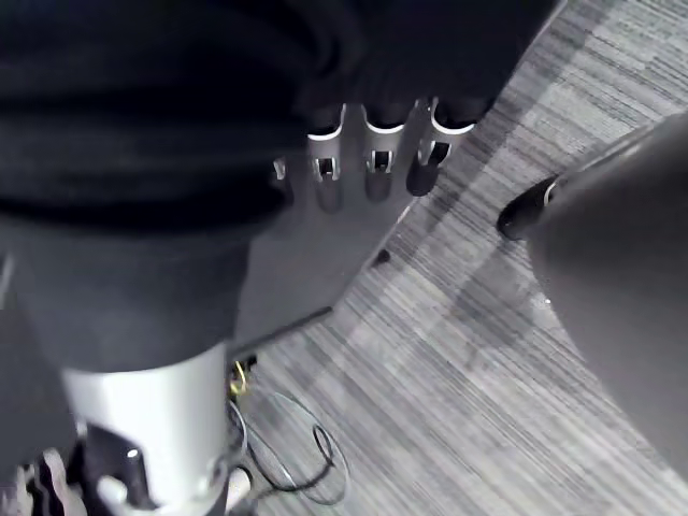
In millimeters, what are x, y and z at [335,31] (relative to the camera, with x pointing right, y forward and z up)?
(0, 44, 32)

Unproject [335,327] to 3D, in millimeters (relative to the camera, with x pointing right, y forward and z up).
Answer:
(1, 781, -142)

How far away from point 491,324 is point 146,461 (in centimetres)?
65.7

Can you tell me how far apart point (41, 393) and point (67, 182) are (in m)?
0.11

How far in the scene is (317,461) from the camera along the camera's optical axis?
2.667ft

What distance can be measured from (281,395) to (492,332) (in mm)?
543

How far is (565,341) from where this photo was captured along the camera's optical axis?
0.58 m

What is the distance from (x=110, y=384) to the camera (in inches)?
2.72

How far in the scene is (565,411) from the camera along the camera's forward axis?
58.1 cm

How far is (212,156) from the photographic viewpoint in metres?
0.05

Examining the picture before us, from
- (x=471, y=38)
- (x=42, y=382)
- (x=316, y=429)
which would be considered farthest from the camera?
(x=316, y=429)

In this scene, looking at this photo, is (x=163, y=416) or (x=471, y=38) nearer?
(x=471, y=38)

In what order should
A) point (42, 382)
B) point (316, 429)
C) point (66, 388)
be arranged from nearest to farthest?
1. point (66, 388)
2. point (42, 382)
3. point (316, 429)

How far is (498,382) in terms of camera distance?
2.060 ft

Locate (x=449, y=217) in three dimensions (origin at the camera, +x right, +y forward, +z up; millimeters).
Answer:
(232, 659, 102)

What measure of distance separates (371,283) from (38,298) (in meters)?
0.70

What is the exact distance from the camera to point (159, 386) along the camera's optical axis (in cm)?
7.1

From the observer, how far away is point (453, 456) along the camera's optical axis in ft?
2.20

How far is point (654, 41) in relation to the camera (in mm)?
508

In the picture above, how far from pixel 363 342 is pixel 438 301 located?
7.67 inches

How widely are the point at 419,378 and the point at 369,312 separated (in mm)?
178

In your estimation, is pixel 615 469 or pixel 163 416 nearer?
pixel 163 416
